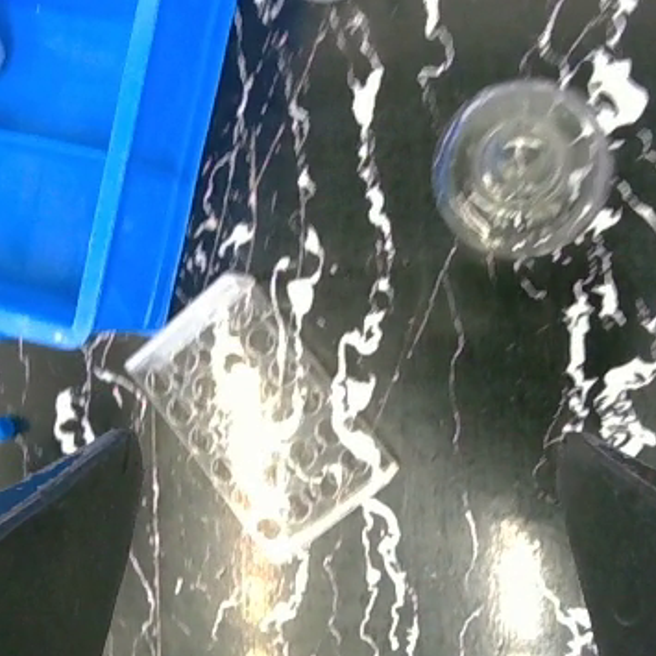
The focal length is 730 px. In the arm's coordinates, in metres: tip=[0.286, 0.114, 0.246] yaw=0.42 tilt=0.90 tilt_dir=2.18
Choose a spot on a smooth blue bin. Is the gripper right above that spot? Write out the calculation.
Smooth blue bin: at (17, 204)
Where the gripper would land: (456, 392)
Error right in the picture: about -0.254 m
Error up in the picture: about 0.109 m
Picture right, in the arm's axes = (cos(yaw), sin(yaw)) = (cos(0.42), sin(0.42)) = (0.913, 0.408)
Picture up, in the arm's axes = (-sin(yaw), cos(yaw)) = (-0.408, 0.913)
Move = error right * picture right + error up * picture up = -0.254 * (0.913, 0.408) + 0.109 * (-0.408, 0.913) = (-0.276, -0.004) m
Goal = tip + move = (0.286, 0.114) + (-0.276, -0.004) = (0.010, 0.110) m
Length of the move = sqrt((-0.276)^2 + (-0.004)^2) = 0.276 m
Lined up (within 0.02 m)? 0.276 >= 0.02, so no
